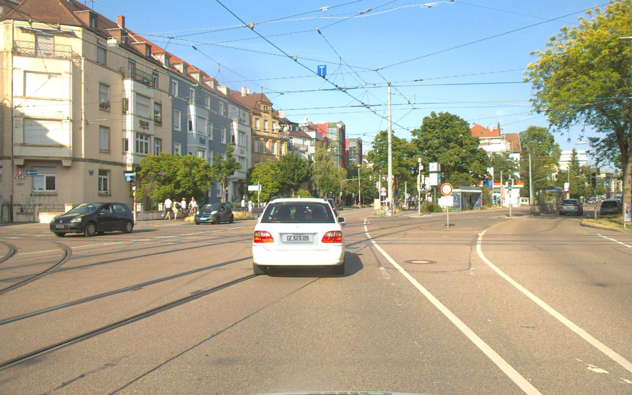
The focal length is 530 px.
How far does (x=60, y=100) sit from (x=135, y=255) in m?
29.8

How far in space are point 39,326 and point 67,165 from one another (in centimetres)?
3718

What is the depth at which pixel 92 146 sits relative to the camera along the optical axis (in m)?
41.9

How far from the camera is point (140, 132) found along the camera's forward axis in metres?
47.1

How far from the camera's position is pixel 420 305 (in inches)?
296

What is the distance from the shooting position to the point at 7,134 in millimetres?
39014

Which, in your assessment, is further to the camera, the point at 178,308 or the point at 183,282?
the point at 183,282

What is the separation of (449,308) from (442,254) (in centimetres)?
684

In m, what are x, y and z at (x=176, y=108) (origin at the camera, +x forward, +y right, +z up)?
(56.18, -15.24, 8.64)

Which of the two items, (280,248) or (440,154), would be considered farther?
(440,154)

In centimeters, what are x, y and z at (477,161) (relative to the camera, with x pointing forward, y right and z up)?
(7608, 2235, 442)

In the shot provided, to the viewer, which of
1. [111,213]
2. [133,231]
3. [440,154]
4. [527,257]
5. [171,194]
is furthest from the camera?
[440,154]

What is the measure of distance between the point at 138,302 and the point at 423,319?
4069 millimetres

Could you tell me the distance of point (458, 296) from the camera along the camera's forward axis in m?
8.22

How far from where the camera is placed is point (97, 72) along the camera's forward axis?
42.7 m

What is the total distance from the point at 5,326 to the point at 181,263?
635cm

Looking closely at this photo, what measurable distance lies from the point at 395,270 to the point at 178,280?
14.5ft

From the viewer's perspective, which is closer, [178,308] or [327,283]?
[178,308]

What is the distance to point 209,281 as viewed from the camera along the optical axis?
9640 millimetres

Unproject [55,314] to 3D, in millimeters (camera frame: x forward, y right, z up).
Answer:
(7030, -3512, -1514)

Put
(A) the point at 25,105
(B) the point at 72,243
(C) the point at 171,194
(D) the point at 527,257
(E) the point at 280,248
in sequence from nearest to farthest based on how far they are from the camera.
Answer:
(E) the point at 280,248
(D) the point at 527,257
(B) the point at 72,243
(A) the point at 25,105
(C) the point at 171,194

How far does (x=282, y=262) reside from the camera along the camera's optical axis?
358 inches

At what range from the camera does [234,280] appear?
9800mm
